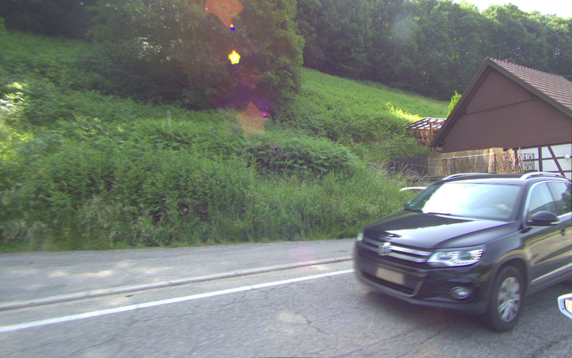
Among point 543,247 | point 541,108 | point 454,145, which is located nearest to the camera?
point 543,247

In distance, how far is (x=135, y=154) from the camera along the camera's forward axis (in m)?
8.17

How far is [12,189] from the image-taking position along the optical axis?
6.29 meters

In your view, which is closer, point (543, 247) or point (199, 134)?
point (543, 247)

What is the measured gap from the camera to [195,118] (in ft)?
44.9

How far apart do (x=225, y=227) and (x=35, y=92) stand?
40.5 ft

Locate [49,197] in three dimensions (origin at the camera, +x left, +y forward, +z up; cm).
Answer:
(520, 639, -33)

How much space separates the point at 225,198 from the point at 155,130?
4.34 metres

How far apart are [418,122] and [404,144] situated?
3175 mm

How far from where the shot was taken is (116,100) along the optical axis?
45.9 ft

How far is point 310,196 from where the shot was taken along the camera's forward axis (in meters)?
8.94

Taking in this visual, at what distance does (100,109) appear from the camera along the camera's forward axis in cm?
1298

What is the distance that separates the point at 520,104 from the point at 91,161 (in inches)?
769

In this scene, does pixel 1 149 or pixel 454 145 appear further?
pixel 454 145

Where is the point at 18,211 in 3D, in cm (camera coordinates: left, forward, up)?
(593, 646, -65)

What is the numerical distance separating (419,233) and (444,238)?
0.34m

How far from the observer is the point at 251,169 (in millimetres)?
8718

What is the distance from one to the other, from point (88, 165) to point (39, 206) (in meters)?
1.30

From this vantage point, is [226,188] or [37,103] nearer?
[226,188]

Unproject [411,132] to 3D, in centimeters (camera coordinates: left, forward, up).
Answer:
(-955, 2269, 363)

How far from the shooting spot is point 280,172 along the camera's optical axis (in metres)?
10.4

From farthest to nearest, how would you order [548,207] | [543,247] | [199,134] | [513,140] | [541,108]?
[513,140] > [541,108] > [199,134] > [548,207] > [543,247]

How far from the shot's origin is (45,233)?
6323mm
